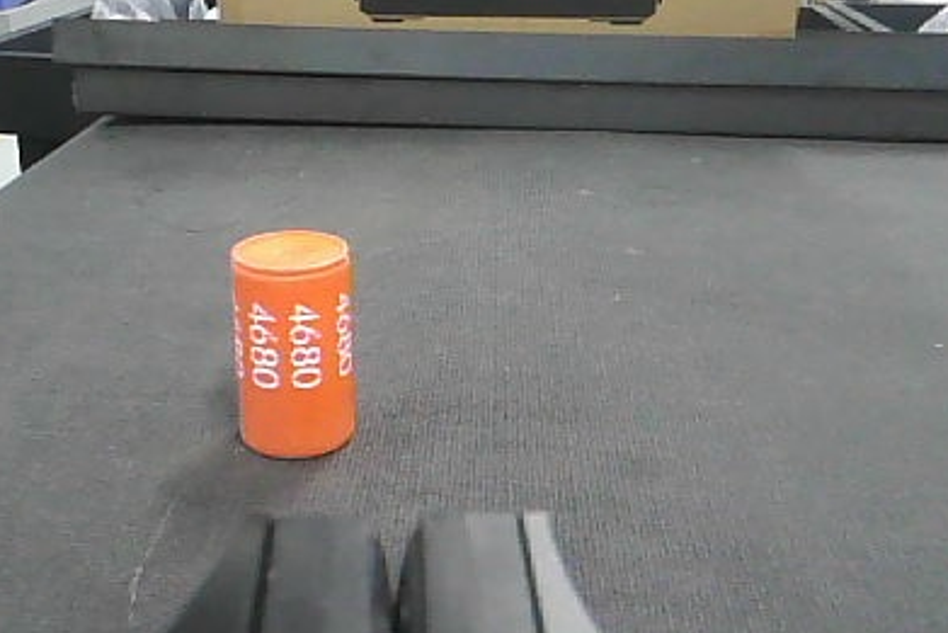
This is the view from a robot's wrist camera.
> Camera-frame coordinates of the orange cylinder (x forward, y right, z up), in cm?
(45.0, -3.2, -3.5)
